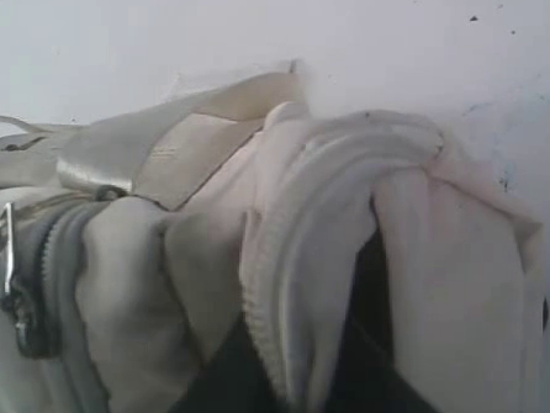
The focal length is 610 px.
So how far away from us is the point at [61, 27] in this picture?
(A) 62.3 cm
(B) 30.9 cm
A

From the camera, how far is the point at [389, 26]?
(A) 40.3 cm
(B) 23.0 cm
A

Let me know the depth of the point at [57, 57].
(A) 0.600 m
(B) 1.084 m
A

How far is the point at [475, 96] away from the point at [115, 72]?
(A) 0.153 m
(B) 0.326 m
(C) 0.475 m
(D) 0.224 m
B

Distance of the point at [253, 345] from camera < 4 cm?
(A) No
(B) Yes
A

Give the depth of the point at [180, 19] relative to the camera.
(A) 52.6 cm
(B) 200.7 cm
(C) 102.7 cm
A

